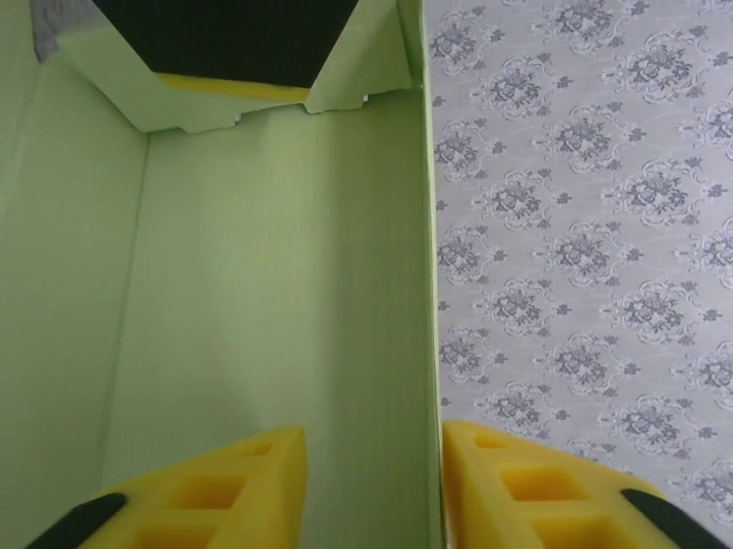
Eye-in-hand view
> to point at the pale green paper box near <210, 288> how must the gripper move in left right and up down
That's 54 mm to the left and 4 mm up.
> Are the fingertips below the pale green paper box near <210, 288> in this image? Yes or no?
Yes.
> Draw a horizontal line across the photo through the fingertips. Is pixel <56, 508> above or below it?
In the photo, pixel <56, 508> is below the fingertips.
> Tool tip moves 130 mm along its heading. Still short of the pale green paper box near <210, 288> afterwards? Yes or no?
no
